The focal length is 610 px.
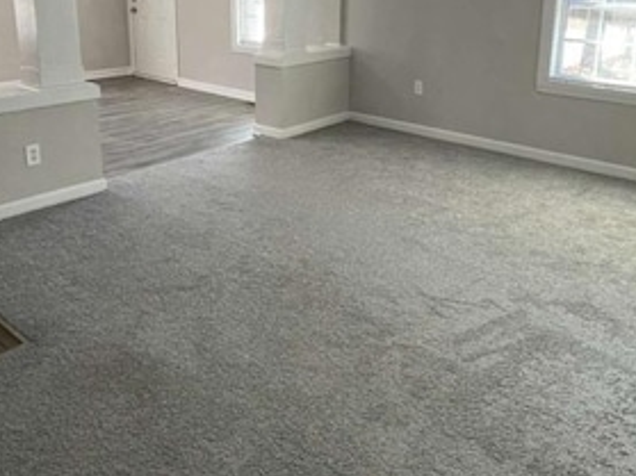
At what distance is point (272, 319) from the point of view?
2745 millimetres

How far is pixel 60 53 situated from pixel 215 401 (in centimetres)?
254

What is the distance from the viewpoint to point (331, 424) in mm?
2180

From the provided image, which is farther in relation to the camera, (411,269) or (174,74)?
(174,74)

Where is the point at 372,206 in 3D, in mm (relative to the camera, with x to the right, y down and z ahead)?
(358, -234, 3904)

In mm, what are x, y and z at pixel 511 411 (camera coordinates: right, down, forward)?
(675, 567, 2229)

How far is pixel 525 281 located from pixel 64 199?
283 centimetres

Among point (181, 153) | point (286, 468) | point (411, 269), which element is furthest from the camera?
point (181, 153)

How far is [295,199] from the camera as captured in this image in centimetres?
401

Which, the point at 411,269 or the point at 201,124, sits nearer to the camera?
the point at 411,269

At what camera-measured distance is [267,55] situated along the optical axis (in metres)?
5.11

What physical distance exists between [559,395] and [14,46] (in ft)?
22.5

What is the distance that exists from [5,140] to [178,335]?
6.14ft

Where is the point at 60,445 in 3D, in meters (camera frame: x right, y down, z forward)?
(-0.80, 0.61, 2.12)

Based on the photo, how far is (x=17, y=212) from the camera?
3802 millimetres

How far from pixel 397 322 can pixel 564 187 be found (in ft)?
7.15

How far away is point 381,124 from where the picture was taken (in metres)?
5.70

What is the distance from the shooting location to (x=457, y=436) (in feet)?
6.97

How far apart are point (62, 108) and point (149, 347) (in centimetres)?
198

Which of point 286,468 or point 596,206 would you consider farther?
point 596,206

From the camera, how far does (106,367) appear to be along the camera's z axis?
247 centimetres

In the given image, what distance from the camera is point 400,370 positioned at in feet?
7.98

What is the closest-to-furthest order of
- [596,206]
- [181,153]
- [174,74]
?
[596,206]
[181,153]
[174,74]
